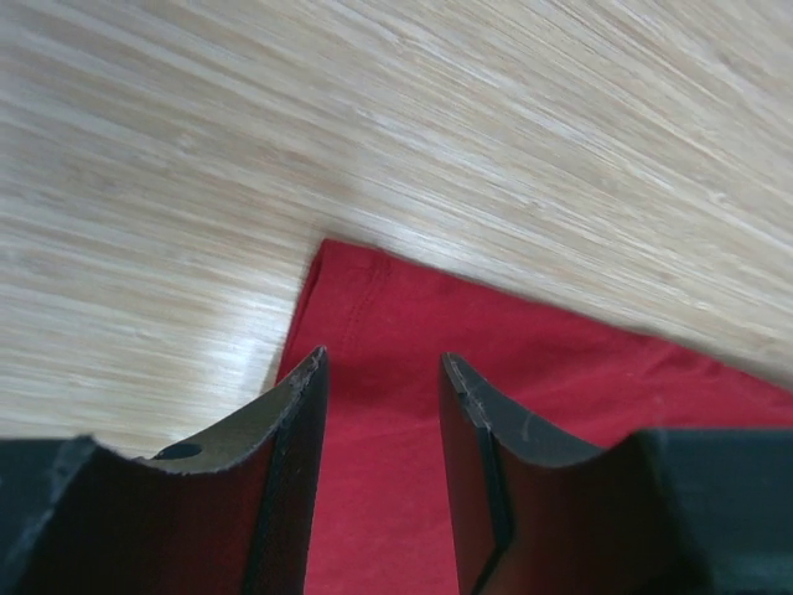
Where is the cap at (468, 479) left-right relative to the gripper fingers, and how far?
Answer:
no cap in view
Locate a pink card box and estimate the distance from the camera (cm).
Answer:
not in view
